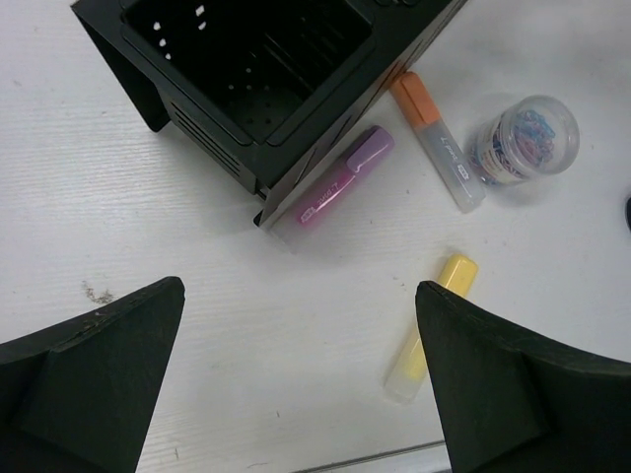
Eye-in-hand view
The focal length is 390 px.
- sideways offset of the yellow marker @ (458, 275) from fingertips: 11.6 cm to the right.
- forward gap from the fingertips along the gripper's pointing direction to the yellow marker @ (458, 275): 8.4 cm.
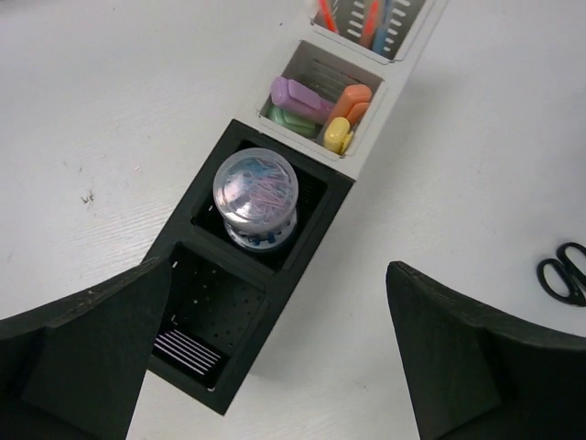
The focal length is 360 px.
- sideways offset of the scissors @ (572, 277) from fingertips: 30.6 cm to the right.
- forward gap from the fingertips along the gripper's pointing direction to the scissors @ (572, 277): 11.6 cm.
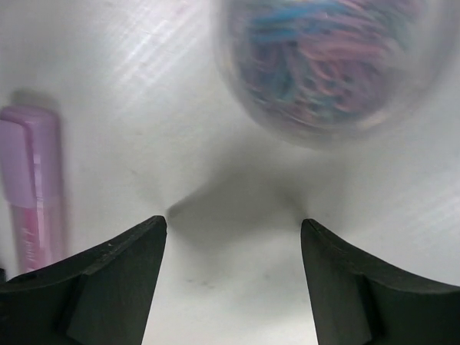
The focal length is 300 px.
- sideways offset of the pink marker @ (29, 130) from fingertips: 8.6 cm to the left.
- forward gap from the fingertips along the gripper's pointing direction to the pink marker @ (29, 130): 1.8 cm.
